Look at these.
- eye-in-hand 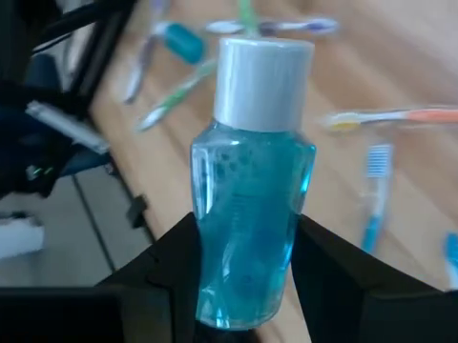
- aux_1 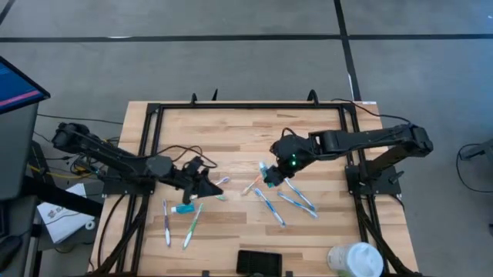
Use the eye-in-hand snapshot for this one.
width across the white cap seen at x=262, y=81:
0.9 in
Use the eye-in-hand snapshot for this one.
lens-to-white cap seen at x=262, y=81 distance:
2.9 in
